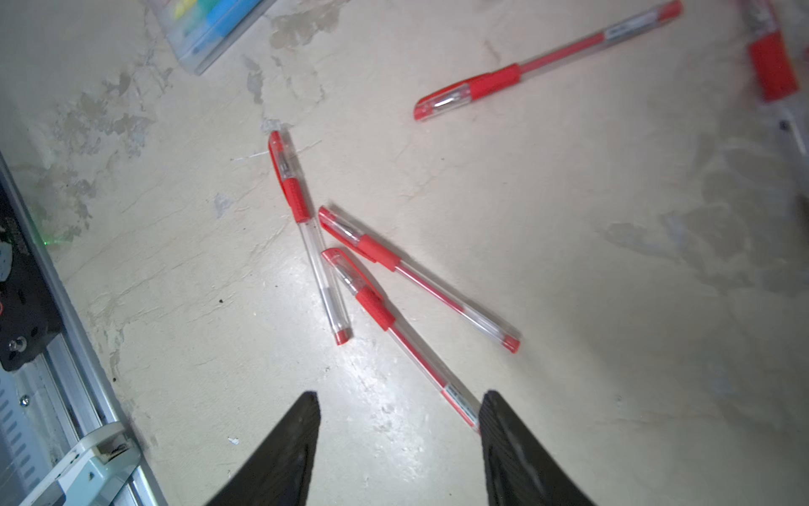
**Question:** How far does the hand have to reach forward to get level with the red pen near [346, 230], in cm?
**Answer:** approximately 11.4 cm

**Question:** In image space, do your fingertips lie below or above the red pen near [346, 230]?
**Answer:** below

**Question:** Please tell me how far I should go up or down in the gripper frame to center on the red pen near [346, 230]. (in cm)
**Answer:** 1.3 cm up

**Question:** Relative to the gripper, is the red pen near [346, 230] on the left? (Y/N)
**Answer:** Y

